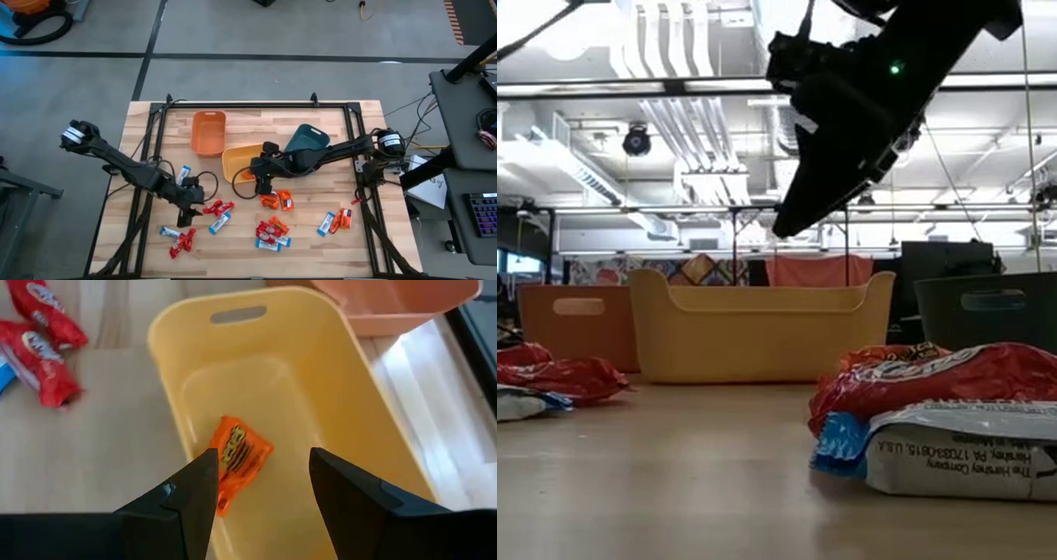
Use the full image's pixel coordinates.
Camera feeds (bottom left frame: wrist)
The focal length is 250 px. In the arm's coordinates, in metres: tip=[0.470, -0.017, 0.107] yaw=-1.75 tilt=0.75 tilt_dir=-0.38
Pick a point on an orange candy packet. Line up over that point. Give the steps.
Orange candy packet: at (237, 463)
Where the gripper would land: (241, 484)
Error right in the image ~ -0.002 m
Error up in the image ~ 0.018 m
Image right, in the arm's axes = (cos(yaw), sin(yaw)) = (cos(-1.75), sin(-1.75)) = (-0.178, -0.984)
Image up, in the arm's axes = (-sin(yaw), cos(yaw)) = (0.984, -0.178)
Move = error right * image right + error up * image up = -0.002 * (-0.178, -0.984) + 0.018 * (0.984, -0.178) = (0.018, -0.001) m
Goal = tip + move = (0.470, -0.017) + (0.018, -0.001) = (0.488, -0.018) m
Distance to move = sqrt(0.018**2 + (-0.001)**2) = 0.018 m
Lined up before moving (within 0.02 m)? 0.018 < 0.02, so yes
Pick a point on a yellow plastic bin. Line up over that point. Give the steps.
Yellow plastic bin: at (194, 326)
Where the gripper would land: (241, 484)
Error right in the image ~ -0.042 m
Error up in the image ~ 0.106 m
Image right, in the arm's axes = (cos(yaw), sin(yaw)) = (cos(-1.75), sin(-1.75)) = (-0.178, -0.984)
Image up, in the arm's axes = (-sin(yaw), cos(yaw)) = (0.984, -0.178)
Move = error right * image right + error up * image up = -0.042 * (-0.178, -0.984) + 0.106 * (0.984, -0.178) = (0.112, 0.022) m
Goal = tip + move = (0.470, -0.017) + (0.112, 0.022) = (0.582, 0.005) m
Distance to move = sqrt(0.112**2 + 0.022**2) = 0.114 m
Lined up before moving (within 0.02 m)? 0.114 >= 0.02, so no
